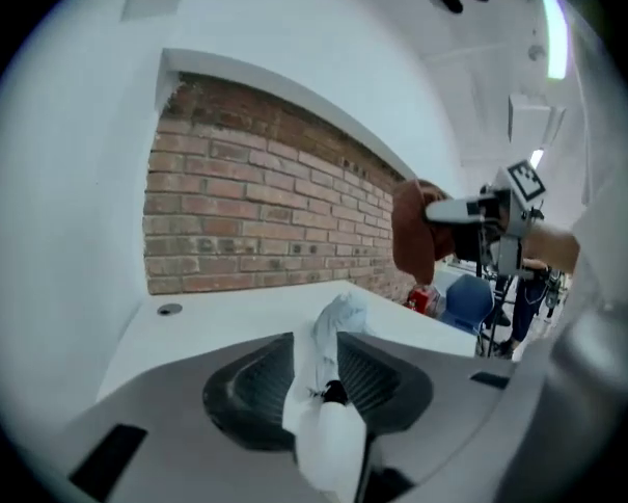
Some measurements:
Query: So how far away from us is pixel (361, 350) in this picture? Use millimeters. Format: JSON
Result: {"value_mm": 75}
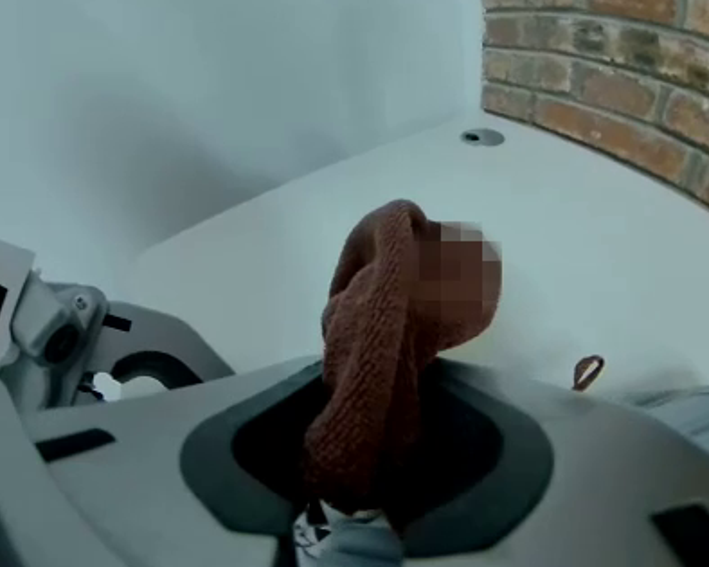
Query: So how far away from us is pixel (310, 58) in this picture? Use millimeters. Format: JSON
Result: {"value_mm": 287}
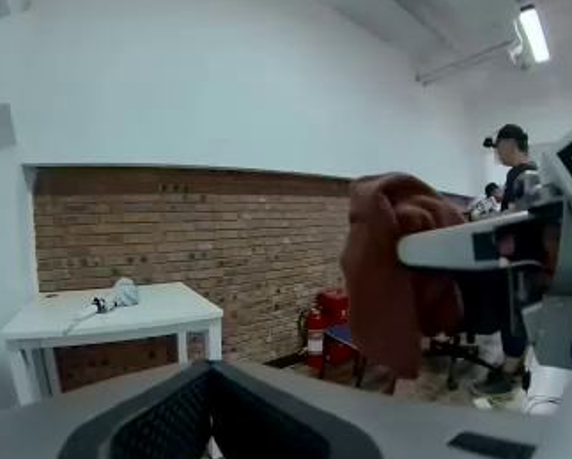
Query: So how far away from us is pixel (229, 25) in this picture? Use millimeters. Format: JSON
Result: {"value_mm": 1626}
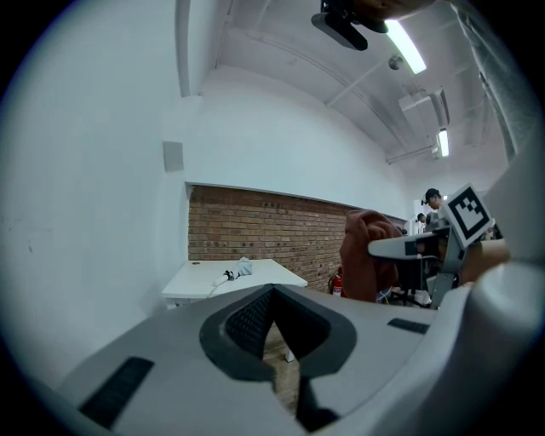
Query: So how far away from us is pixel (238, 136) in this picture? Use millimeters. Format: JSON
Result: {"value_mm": 1109}
